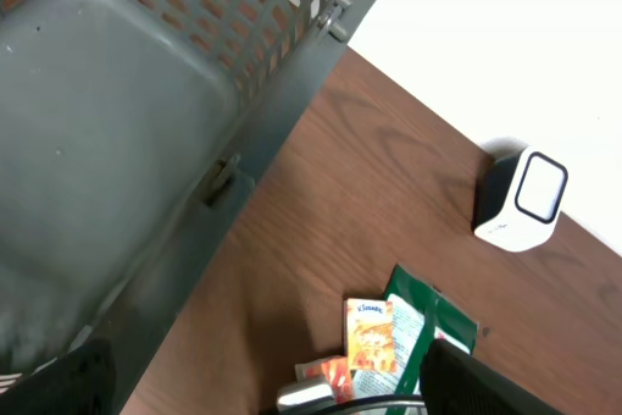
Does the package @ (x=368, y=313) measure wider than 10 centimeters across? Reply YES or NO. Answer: NO
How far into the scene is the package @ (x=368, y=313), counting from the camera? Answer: 42.8 centimeters
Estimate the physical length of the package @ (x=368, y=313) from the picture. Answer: 7.1 centimeters
